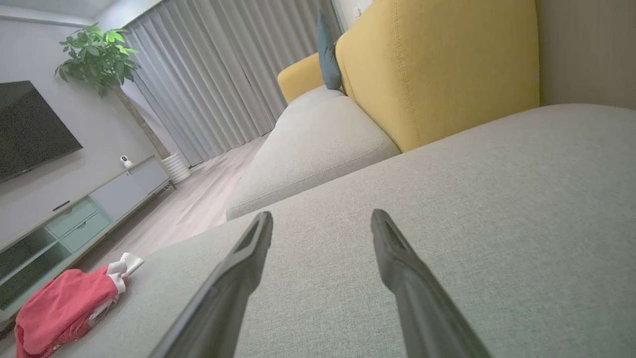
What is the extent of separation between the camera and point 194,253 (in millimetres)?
469

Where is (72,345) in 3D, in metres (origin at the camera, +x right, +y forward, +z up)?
(-0.420, 0.392, -0.250)

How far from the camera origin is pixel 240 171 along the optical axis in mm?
2525

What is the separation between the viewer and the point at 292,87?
278.9 centimetres

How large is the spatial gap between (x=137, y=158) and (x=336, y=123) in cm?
324.0

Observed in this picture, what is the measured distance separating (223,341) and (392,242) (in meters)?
0.060

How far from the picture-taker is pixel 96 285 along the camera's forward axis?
16.59 inches

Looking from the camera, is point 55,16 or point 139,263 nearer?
point 139,263

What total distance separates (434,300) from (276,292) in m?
0.250

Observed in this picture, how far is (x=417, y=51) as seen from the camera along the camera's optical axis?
1.607ft

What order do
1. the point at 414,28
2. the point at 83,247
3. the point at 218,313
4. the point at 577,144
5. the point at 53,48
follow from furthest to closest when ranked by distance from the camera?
the point at 53,48 → the point at 83,247 → the point at 414,28 → the point at 577,144 → the point at 218,313

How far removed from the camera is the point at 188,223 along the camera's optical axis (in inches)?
71.61

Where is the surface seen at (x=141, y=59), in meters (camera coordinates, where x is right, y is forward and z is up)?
(-2.514, 3.382, 1.981)

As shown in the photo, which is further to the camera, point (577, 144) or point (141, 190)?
point (141, 190)

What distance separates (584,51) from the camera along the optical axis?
406 millimetres

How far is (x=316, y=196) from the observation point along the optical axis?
0.460m

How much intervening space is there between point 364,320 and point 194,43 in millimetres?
4210

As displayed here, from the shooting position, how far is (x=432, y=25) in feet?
1.522

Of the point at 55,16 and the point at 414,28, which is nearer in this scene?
the point at 414,28

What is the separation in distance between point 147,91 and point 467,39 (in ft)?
14.509

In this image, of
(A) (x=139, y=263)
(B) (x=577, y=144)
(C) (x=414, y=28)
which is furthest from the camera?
(A) (x=139, y=263)

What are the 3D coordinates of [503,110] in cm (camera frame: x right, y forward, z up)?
(41.6, 53.7, 19.9)

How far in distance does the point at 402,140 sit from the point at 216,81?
3.703 m
